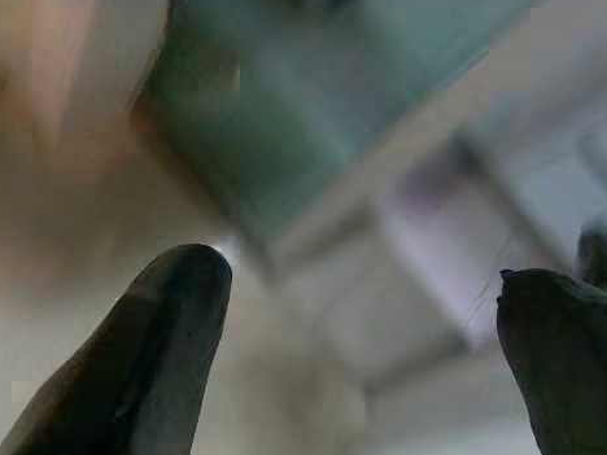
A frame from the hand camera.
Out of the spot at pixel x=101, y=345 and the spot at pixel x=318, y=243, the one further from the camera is the spot at pixel x=318, y=243.
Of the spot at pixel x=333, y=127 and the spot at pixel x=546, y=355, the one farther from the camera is the spot at pixel x=333, y=127.
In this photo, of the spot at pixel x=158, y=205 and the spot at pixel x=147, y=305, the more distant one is the spot at pixel x=158, y=205.
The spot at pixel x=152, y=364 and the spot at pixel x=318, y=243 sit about 100.7 cm from each other.
